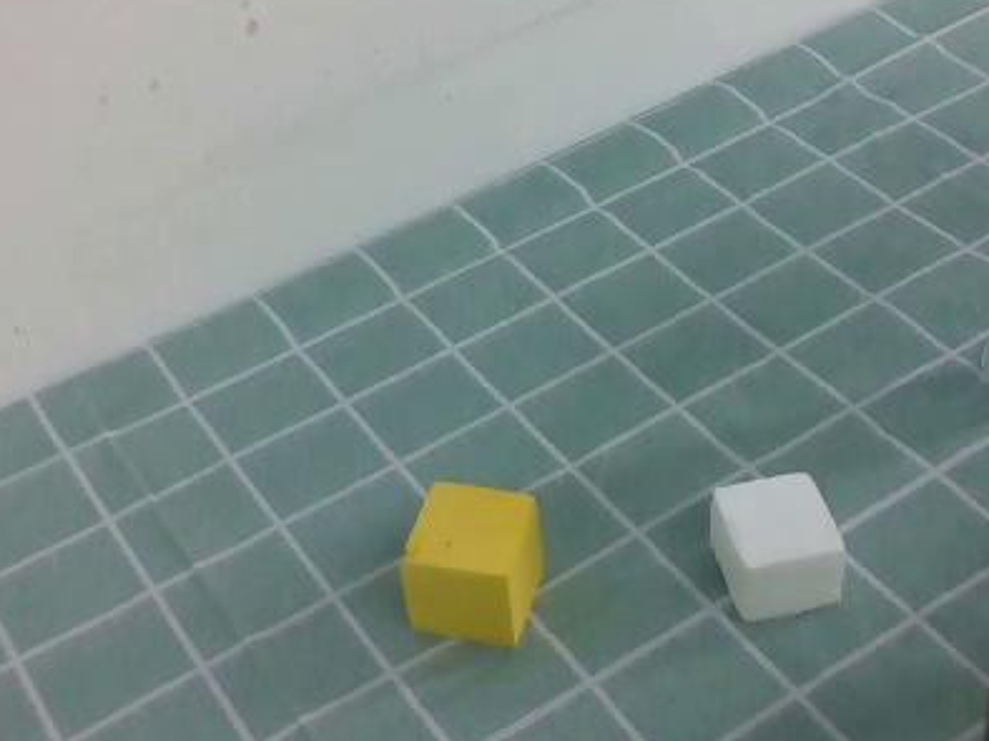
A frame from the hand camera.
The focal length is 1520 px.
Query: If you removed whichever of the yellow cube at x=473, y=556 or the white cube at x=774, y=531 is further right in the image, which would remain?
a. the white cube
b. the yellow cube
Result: b. the yellow cube
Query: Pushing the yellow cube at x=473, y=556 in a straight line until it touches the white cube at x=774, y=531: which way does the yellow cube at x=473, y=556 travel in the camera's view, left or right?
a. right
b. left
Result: a. right
